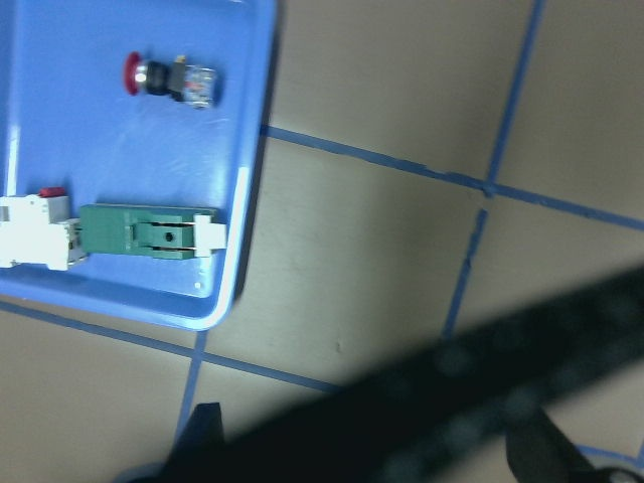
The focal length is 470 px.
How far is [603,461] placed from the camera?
496 millimetres

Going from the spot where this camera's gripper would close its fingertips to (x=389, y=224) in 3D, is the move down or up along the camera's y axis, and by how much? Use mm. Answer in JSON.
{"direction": "up", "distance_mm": 76}

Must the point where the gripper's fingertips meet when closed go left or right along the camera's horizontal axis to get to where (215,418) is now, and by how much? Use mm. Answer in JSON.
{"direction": "left", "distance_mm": 45}

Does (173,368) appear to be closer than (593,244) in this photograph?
No

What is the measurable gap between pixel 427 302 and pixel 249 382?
20.2 centimetres

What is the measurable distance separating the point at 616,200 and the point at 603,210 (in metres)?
0.015

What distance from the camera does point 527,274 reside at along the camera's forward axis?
0.462m

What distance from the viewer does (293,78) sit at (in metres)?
0.434

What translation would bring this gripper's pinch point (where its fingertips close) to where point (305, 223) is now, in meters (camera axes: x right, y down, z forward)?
(-0.031, -0.077, 0.297)

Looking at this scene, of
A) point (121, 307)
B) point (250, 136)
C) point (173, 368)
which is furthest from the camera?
point (173, 368)

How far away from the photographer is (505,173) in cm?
44.5

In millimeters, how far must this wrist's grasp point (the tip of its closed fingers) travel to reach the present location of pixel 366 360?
328

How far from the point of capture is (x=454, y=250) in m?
0.459

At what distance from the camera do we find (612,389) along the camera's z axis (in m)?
0.482

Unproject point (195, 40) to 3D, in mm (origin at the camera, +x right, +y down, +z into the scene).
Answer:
(-119, -187, 430)

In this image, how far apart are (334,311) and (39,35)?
0.381m

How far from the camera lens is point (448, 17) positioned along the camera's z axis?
1.387 ft

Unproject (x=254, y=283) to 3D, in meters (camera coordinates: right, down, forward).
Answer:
(-0.071, 0.040, 0.468)

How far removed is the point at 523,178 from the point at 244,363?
0.333 meters

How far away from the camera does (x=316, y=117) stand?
1.443 feet

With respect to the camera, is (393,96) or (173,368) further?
(173,368)

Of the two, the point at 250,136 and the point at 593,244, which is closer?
the point at 250,136

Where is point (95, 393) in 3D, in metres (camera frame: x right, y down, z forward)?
(-0.242, 0.159, 0.491)

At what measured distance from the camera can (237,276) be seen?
0.467m

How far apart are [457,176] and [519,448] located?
1.121 ft

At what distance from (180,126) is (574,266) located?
0.405 m

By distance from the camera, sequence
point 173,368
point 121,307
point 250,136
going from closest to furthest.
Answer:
point 250,136
point 121,307
point 173,368
